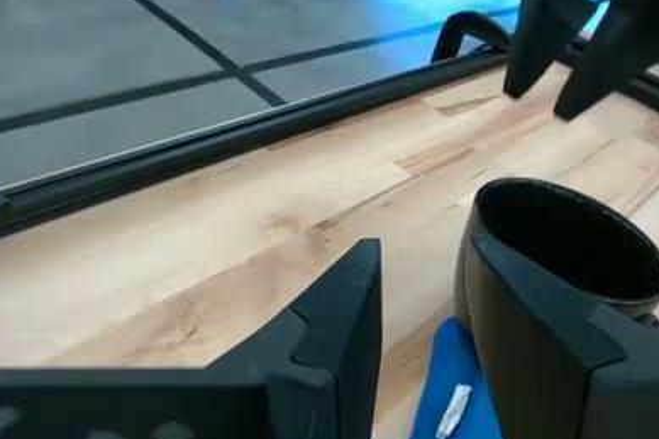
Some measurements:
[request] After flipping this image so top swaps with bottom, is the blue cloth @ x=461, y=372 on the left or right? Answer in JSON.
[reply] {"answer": "right"}
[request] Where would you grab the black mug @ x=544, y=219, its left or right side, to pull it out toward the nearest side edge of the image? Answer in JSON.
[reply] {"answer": "right"}
